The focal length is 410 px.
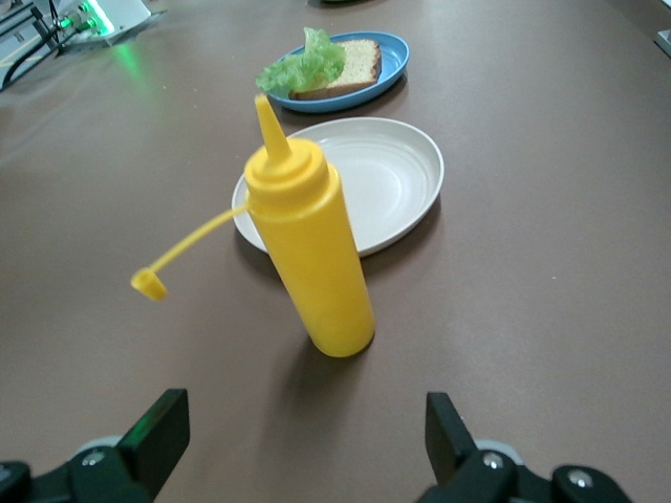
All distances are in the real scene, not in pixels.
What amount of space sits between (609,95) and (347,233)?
1.230 feet

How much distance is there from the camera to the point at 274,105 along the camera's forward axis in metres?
0.551

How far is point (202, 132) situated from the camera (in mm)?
545

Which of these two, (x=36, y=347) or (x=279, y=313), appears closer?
(x=279, y=313)

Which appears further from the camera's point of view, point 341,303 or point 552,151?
point 552,151

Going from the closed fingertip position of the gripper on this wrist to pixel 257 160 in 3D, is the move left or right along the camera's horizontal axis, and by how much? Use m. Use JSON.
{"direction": "left", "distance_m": 0.025}

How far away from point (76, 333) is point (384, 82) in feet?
1.357

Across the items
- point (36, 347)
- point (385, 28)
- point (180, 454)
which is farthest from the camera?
point (385, 28)

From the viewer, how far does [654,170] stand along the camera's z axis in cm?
33.4

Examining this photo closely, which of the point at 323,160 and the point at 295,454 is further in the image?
the point at 295,454

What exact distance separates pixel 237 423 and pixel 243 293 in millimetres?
108

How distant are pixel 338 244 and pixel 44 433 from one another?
267mm

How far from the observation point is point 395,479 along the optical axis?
224mm

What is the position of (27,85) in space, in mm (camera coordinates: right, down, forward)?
(-657, -356, 852)

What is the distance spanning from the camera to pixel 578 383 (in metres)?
0.238

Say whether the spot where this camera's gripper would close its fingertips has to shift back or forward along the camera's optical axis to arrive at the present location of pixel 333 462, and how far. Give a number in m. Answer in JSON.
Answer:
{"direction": "forward", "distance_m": 0.073}

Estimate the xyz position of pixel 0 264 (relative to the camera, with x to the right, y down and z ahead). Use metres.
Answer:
(-0.371, 0.012, 0.441)

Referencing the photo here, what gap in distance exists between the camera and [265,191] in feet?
0.580

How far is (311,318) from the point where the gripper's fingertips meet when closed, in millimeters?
84

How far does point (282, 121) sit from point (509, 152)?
27.9cm

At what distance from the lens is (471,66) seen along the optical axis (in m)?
0.512

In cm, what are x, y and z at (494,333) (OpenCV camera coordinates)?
(10.4, 5.4, 26.9)

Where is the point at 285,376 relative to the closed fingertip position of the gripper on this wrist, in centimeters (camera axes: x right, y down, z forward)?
(-2.5, 2.6, 11.7)

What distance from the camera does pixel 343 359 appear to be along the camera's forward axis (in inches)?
11.02

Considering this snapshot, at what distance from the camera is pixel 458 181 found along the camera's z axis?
14.74 inches

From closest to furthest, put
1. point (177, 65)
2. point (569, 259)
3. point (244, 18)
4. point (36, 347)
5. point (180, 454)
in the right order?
point (180, 454)
point (569, 259)
point (36, 347)
point (177, 65)
point (244, 18)

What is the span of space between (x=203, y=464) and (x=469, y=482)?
8.26 inches
